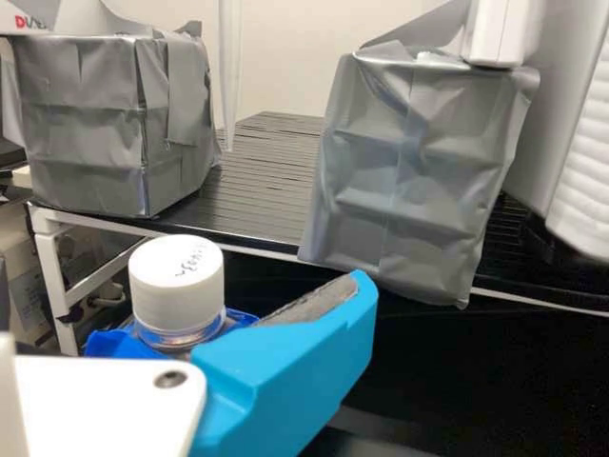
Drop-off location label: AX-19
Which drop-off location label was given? Location AX-19
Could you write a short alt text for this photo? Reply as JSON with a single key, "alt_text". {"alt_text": "A blue and white gripper near a white-capped bottle, with two silver-grey wrapped blocks on a dark ridged surface behind."}
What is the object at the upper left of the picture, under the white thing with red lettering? It is a boxy block wrapped in silver-grey material.
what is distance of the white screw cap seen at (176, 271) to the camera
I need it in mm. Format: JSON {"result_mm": 171}
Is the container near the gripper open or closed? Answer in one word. Closed
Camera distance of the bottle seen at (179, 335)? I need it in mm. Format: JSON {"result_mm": 178}
